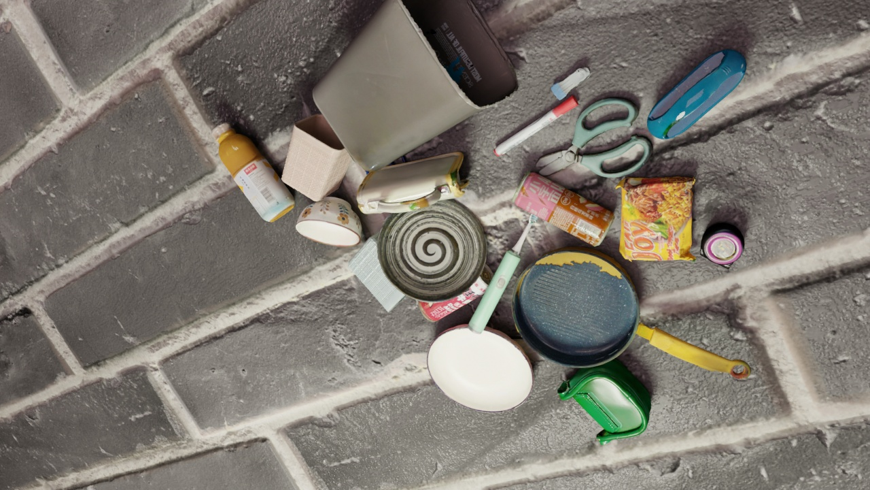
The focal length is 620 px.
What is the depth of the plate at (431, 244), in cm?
101.8
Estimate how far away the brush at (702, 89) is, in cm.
81.8
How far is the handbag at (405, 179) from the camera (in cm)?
95.2
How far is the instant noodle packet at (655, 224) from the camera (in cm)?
90.9
